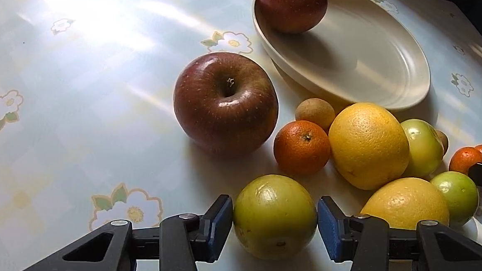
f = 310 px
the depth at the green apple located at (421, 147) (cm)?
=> 21.7 centimeters
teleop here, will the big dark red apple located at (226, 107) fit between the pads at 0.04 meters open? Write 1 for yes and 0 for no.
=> 0
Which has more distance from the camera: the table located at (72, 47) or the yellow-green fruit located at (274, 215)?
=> the table
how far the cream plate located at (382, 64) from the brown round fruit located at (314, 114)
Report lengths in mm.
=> 142 millimeters
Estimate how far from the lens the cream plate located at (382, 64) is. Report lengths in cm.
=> 32.1 centimeters
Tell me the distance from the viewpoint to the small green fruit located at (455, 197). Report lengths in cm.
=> 19.4 centimeters
